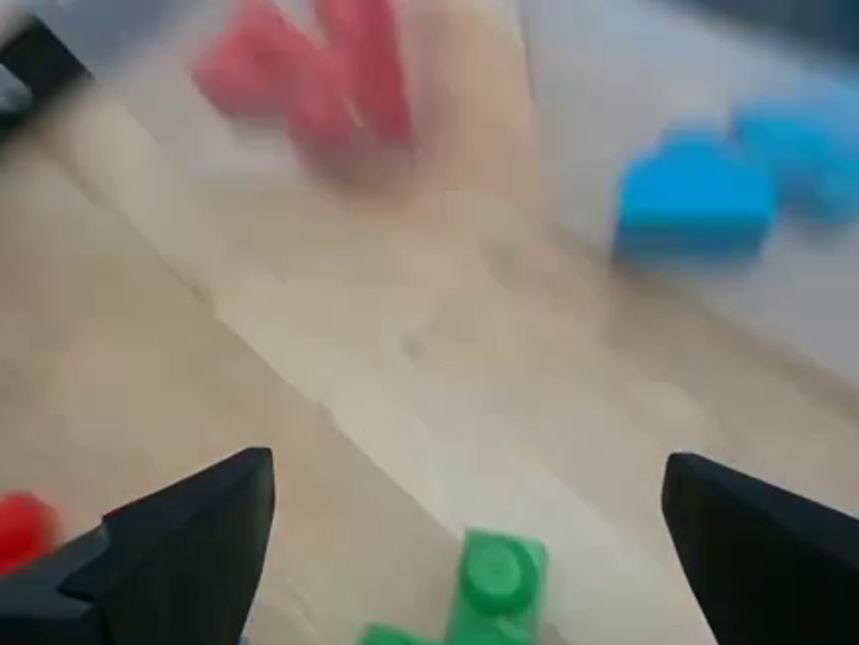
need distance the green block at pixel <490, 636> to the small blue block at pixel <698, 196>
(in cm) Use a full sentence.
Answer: The actual distance between the green block at pixel <490, 636> and the small blue block at pixel <698, 196> is close to 20.2 cm.
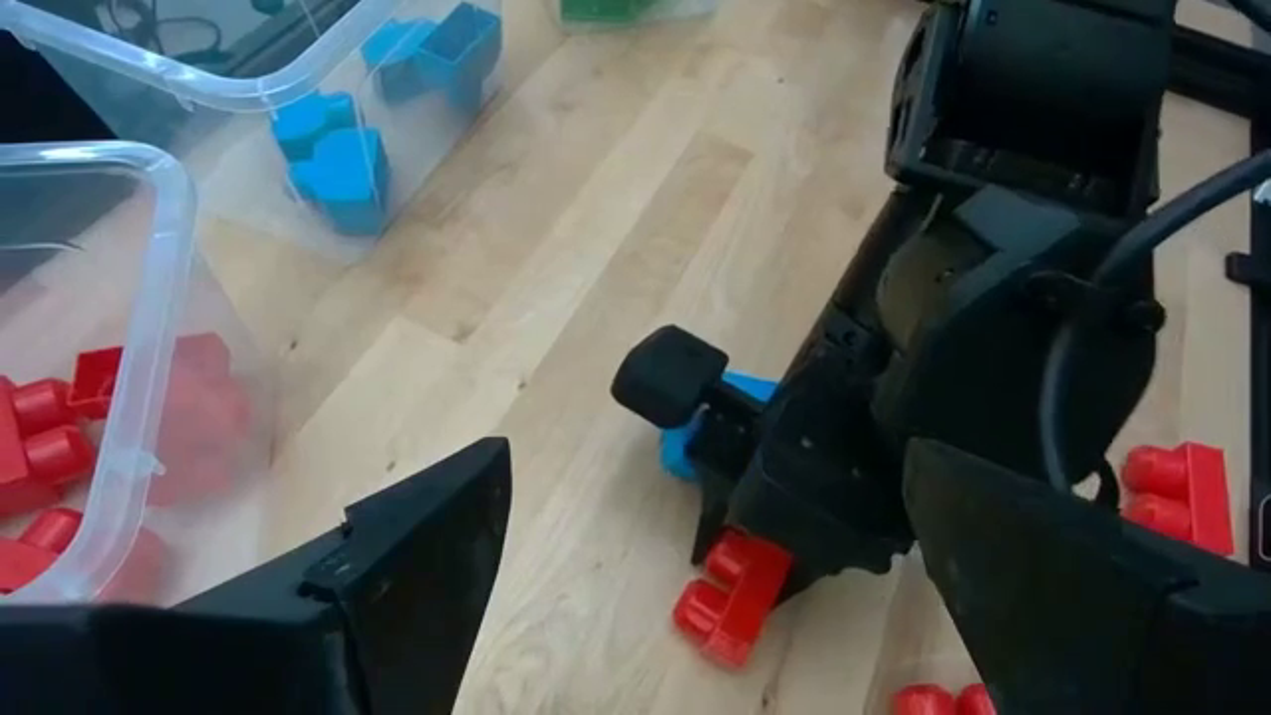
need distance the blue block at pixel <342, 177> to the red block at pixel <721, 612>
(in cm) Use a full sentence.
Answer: The actual distance between the blue block at pixel <342, 177> and the red block at pixel <721, 612> is close to 32.2 cm.
